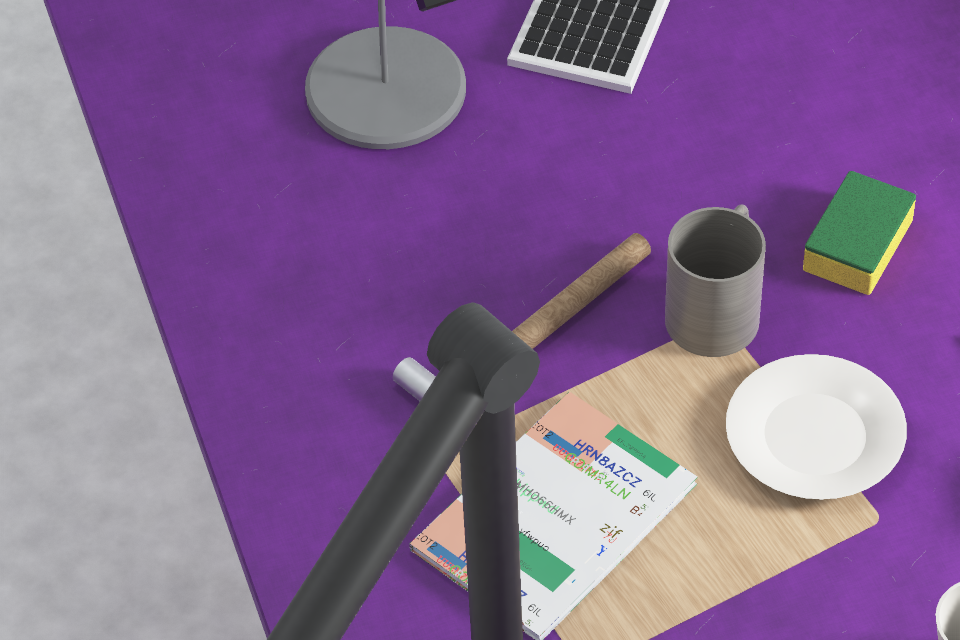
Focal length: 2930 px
Quick check: how far is the spot at (x=911, y=294) from the book near (x=569, y=509)?
[A] 12 cm [B] 23 cm [C] 41 cm
C
Give me the depth of the book near (x=569, y=509).
[A] 259 cm [B] 747 cm [C] 440 cm [D] 1267 cm
A
How far is the mug near (x=714, y=281) from me, looking through this camera?
[A] 262 cm [B] 456 cm
A
I'd like the distance from the camera to the plate near (x=816, y=426).
[A] 168 cm [B] 265 cm
B
The sponge near (x=859, y=232) — depth?
[A] 494 cm [B] 888 cm [C] 275 cm
C
Need depth of the spot at (x=559, y=601) from the camera.
[A] 253 cm [B] 495 cm
A
